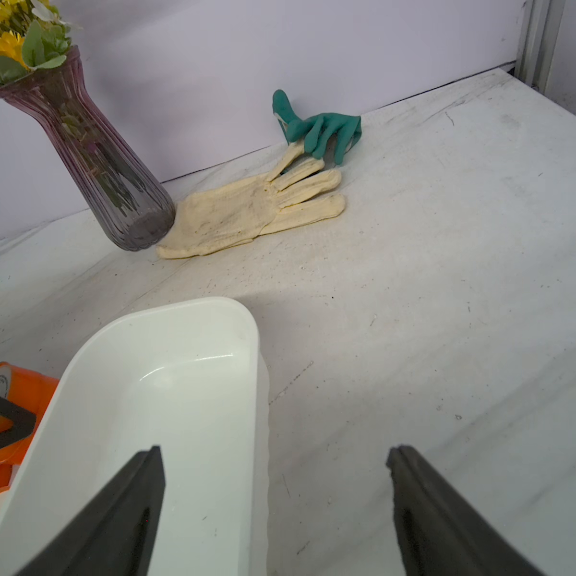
Exchanging the teal glove at (319, 126) with the orange-rimmed plastic sealing tape spool at (18, 385), does the orange-rimmed plastic sealing tape spool at (18, 385) travel toward the image's left or right side?
Answer: right
If the teal glove at (319, 126) stays put and the orange-rimmed plastic sealing tape spool at (18, 385) is nudged so they touch, which way is the orange-rimmed plastic sealing tape spool at (18, 385) nudged, left or right, as the camera sees it?
Answer: right
With view-space z negative in front of the camera, would the teal glove at (319, 126) or the orange-rimmed plastic sealing tape spool at (18, 385) have a z of greater magnitude? Answer the teal glove at (319, 126) or the orange-rimmed plastic sealing tape spool at (18, 385).
Answer: the teal glove
